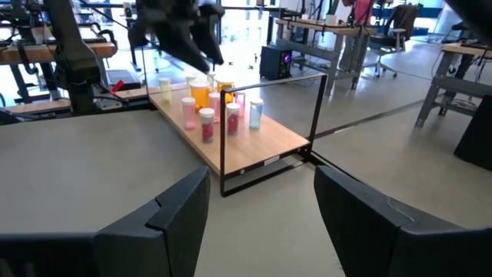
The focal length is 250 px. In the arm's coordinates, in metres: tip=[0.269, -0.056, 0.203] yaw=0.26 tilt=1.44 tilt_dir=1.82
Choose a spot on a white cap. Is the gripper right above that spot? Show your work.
White cap: at (207, 112)
Going straight down, the gripper lands: below the picture
Gap right in the picture ~ -0.072 m
Gap up in the picture ~ 0.333 m
Picture right, in the arm's axes = (cos(yaw), sin(yaw)) = (cos(0.26), sin(0.26)) = (0.966, 0.257)
Picture up, in the arm's axes = (-sin(yaw), cos(yaw)) = (-0.257, 0.966)
Move = gap right * picture right + gap up * picture up = -0.072 * (0.966, 0.257) + 0.333 * (-0.257, 0.966) = (-0.155, 0.303) m
New position = tip + move = (0.269, -0.056) + (-0.155, 0.303) = (0.114, 0.247) m
Length of the move = sqrt((-0.155)**2 + 0.303**2) = 0.340 m
Lined up (within 0.02 m)? 0.340 >= 0.02, so no
